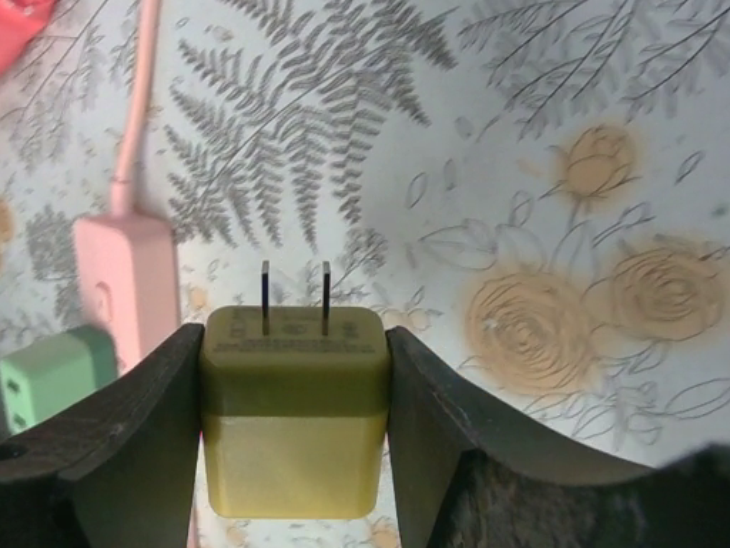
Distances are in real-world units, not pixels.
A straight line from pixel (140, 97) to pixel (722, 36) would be 21 cm long.
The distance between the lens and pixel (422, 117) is 20 cm.
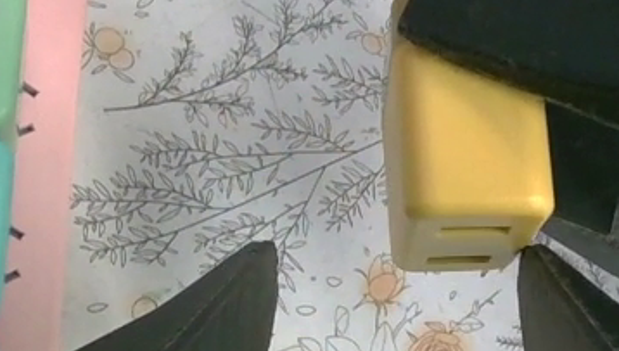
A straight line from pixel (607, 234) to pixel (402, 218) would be 6 cm long.
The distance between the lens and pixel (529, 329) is 13 cm.
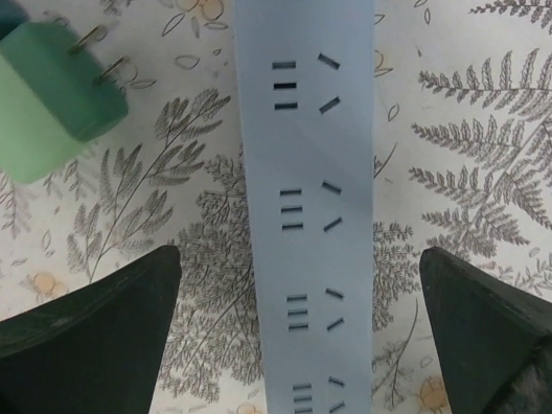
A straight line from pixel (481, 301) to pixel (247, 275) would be 12 cm long.
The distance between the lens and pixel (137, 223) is 20 cm.
